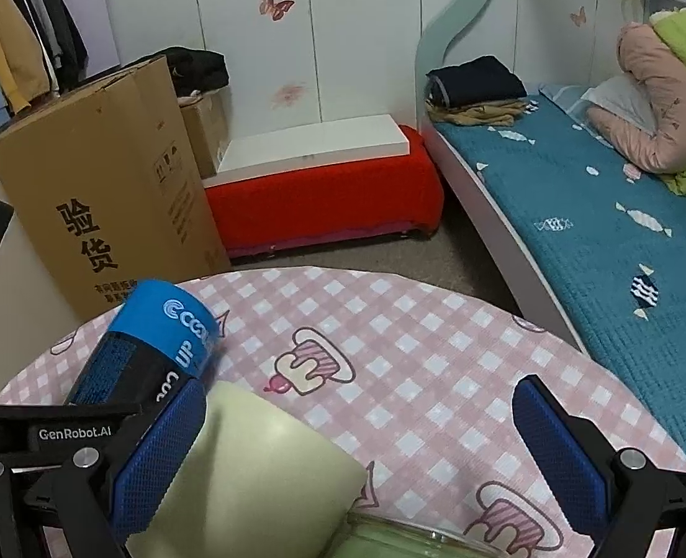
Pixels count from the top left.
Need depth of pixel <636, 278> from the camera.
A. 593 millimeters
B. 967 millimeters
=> A
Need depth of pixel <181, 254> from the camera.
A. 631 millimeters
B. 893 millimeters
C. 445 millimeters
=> B
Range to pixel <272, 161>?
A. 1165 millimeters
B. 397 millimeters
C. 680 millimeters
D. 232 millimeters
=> A
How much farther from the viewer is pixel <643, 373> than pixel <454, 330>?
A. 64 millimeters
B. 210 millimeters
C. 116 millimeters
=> B
